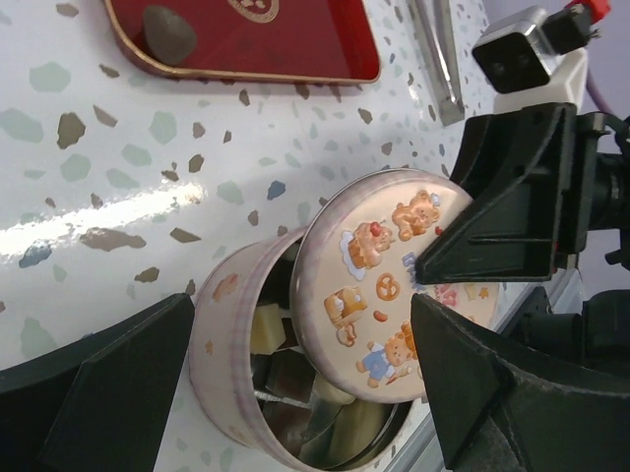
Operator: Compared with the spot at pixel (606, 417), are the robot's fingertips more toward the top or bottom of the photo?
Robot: Top.
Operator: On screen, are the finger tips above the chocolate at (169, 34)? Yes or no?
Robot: No.
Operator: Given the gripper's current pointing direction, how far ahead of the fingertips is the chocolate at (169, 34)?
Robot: 15.2 cm.
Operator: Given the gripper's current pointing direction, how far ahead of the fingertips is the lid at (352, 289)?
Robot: 3.3 cm.
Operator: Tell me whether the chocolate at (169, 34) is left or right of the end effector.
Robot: Left.
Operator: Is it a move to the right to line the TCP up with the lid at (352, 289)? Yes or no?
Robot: Yes.
